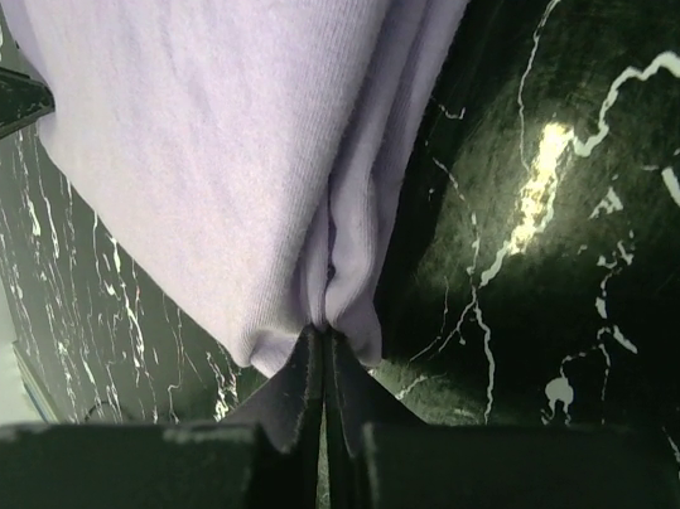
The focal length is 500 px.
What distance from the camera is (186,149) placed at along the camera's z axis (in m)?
0.15

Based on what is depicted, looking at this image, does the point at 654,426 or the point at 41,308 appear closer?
the point at 654,426

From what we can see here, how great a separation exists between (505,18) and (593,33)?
0.02 m

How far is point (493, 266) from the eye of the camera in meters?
0.11

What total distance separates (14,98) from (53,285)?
24.4 cm

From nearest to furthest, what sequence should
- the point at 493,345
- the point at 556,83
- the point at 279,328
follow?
the point at 556,83, the point at 493,345, the point at 279,328

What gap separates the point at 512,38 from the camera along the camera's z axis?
0.10m

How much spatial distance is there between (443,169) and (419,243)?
2.0 cm

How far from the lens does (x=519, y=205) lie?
0.10 metres

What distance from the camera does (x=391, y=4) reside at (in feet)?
0.31

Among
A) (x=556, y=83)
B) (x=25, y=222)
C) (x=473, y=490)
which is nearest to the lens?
(x=473, y=490)

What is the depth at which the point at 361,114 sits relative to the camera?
0.346 ft

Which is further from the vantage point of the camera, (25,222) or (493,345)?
(25,222)

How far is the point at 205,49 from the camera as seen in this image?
0.422 ft

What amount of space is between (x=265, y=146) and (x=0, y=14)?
326mm

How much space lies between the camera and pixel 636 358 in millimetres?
93

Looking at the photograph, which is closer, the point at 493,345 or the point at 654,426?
the point at 654,426

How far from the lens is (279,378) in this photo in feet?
0.33

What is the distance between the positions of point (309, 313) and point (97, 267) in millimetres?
238

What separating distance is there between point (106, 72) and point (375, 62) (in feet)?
0.41

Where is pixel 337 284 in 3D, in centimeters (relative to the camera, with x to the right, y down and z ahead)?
(-0.1, 0.8, 12.7)

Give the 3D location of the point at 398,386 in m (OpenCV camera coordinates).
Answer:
(0.017, 0.038, 0.142)

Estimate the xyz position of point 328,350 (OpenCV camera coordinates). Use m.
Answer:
(-0.003, 0.024, 0.123)
